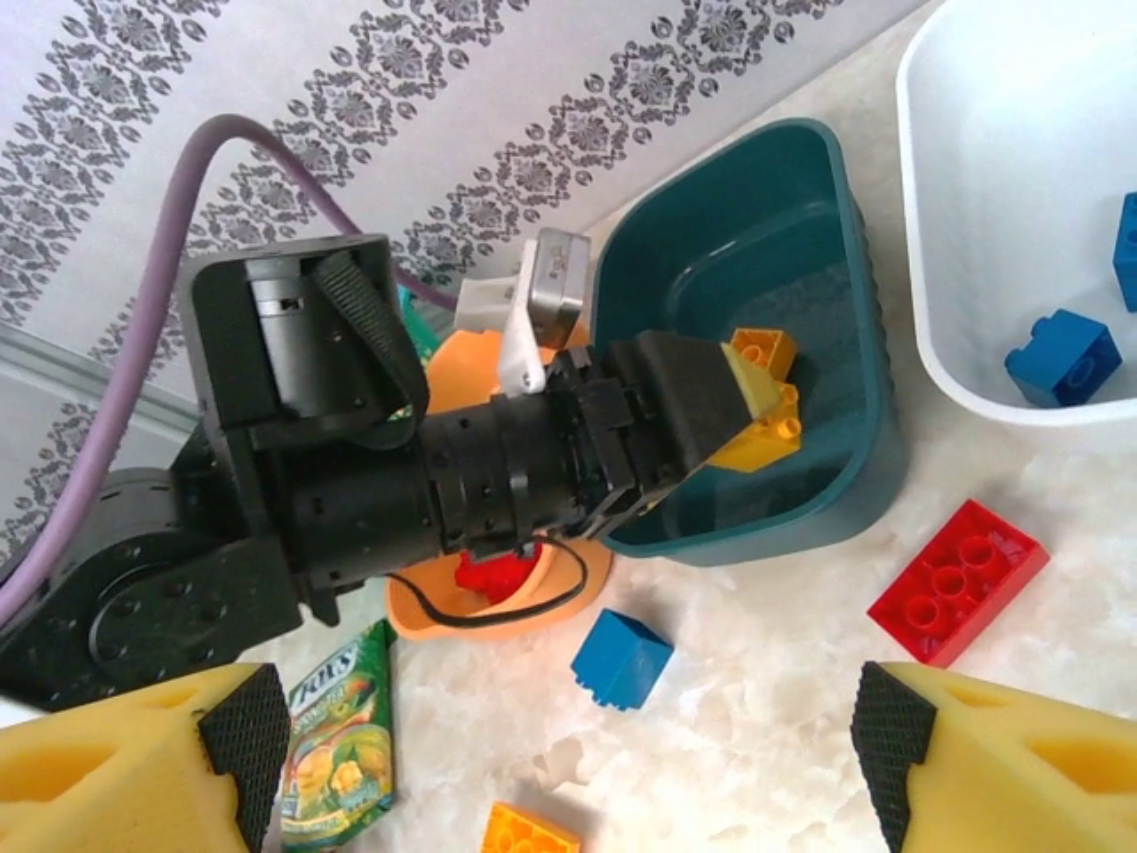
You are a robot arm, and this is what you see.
In a horizontally flipped copy of this photo, which side of the red brick at (960,578) would the blue brick at (620,658) be on: right or left?

right

Which side of the blue brick at (620,658) is the red brick at (960,578) on, left or right?

right

